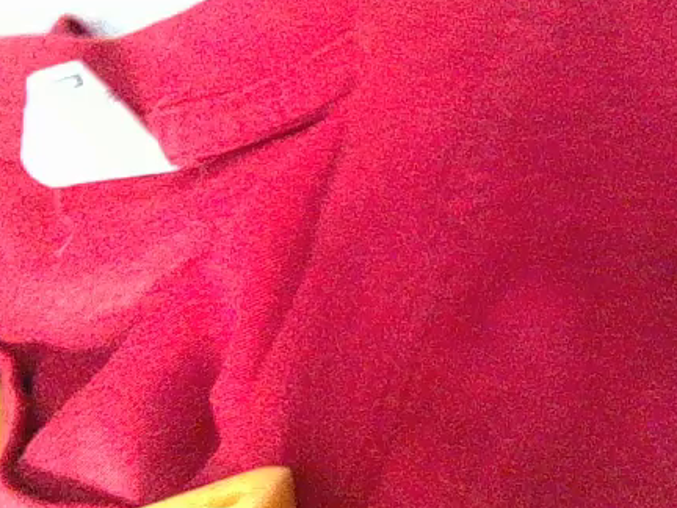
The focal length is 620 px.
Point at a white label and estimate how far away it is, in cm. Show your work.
Position in the image: (85, 135)
Edge pixels: (84, 64), (101, 180)
Apparent size = √((101 − 84)² + (180 − 64)²) = 117 px
Actual size ≈ 2.2 cm
Depth = focal length × actual size ÷ apparent size = 620 × 2.2 ÷ 117 = 11.7 cm
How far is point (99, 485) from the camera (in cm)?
11.4
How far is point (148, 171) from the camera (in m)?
0.117
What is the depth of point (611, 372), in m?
0.076
